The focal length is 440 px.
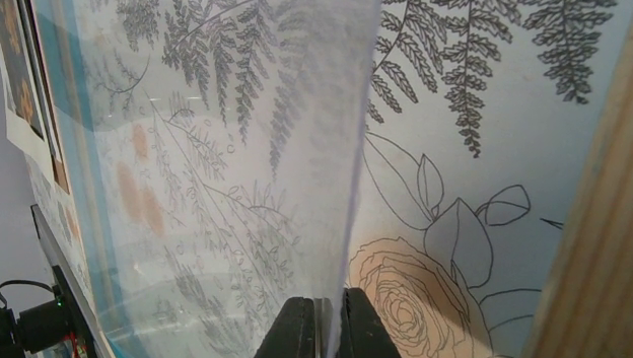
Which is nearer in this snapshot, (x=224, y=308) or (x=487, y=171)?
(x=487, y=171)

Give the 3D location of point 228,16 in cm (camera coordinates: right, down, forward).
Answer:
(-2.6, -4.8, 12.7)

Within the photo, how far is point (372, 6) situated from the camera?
85 millimetres

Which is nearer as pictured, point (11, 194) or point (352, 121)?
point (352, 121)

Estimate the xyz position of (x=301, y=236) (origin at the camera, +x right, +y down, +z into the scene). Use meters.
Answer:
(-0.004, 0.016, 0.125)

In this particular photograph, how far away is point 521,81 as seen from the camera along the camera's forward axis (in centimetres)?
6.8

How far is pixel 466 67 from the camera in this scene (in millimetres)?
75

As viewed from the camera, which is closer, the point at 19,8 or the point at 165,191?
the point at 165,191

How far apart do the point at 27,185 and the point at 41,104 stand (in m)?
0.498

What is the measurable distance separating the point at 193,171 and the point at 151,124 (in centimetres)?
4.2

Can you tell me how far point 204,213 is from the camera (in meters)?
0.179

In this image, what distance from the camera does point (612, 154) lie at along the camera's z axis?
0.197 ft

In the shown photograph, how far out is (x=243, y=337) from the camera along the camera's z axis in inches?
7.05

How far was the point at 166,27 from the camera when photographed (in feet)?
0.531

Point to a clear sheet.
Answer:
(224, 123)

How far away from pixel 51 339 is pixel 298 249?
0.642m

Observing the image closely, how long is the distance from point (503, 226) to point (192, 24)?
0.389ft

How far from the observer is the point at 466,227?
8.3cm
